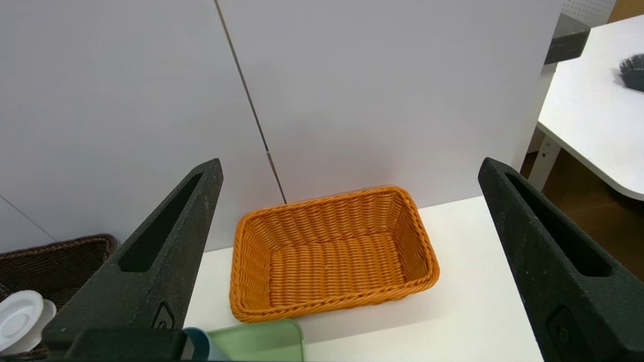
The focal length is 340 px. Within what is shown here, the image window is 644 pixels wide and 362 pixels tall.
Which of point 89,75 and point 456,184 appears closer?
point 89,75

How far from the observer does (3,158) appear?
18.00 inches

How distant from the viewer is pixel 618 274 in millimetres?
72

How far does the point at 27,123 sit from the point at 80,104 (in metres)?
0.08

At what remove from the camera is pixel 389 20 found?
0.40 m

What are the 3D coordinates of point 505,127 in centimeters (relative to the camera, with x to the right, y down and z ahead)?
(29.3, -8.5, 54.0)

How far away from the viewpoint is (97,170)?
0.49m

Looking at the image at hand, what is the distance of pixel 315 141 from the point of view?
50.7 centimetres

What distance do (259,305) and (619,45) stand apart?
4.097 ft

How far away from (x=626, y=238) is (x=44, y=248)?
1.87 m

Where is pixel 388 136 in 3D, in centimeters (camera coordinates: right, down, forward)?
(10.3, -6.8, 52.2)

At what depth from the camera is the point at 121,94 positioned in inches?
16.44

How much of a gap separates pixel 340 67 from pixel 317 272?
1.109 feet

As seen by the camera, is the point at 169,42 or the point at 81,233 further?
the point at 81,233

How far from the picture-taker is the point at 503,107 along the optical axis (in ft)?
1.68

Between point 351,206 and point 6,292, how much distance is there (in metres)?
0.66

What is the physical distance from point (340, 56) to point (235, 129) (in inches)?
6.87

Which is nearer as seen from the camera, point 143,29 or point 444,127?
point 143,29

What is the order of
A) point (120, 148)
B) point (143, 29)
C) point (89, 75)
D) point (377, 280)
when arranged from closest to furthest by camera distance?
point (143, 29) < point (89, 75) < point (120, 148) < point (377, 280)

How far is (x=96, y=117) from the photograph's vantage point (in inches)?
17.09

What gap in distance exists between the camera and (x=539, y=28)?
0.43 metres

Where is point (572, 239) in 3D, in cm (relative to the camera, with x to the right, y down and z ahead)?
(6.1, 1.4, 8.2)

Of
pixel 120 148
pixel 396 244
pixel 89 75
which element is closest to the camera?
pixel 89 75
